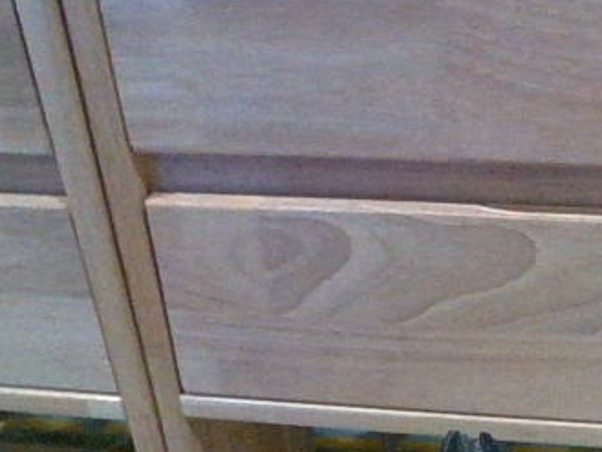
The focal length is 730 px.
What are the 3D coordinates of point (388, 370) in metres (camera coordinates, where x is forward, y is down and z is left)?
(0.424, 0.086, -0.052)

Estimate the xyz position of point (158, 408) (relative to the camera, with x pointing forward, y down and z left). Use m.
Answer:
(0.485, 0.120, 0.093)

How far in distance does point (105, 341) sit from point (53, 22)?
19.0 centimetres

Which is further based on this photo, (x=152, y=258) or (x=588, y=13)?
(x=152, y=258)

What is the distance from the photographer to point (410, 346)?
0.412 meters

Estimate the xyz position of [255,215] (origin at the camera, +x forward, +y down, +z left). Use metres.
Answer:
(0.396, -0.005, 0.023)

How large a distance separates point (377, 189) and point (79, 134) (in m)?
0.155

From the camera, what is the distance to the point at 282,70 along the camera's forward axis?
353mm

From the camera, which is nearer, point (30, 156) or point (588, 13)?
point (588, 13)

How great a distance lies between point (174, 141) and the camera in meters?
0.388

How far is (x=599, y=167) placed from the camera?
343 millimetres

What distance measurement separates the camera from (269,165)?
1.276 ft

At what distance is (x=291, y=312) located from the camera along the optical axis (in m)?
0.421

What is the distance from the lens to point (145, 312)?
44.5 cm

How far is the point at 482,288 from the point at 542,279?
0.032m

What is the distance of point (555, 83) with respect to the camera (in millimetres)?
323

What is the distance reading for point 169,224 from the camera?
41.3cm

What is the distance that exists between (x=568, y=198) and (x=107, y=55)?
236 mm

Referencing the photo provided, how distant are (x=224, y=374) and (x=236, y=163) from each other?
142 millimetres

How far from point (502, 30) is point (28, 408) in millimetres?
395

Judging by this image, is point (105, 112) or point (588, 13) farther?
point (105, 112)
